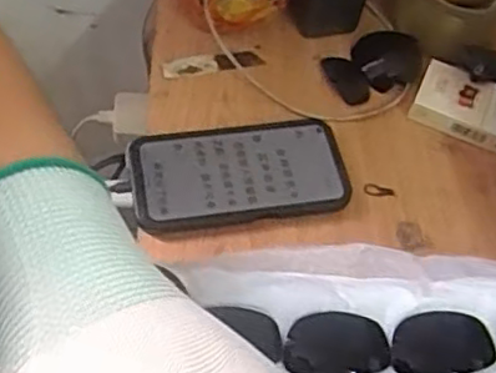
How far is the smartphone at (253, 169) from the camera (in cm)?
56.2
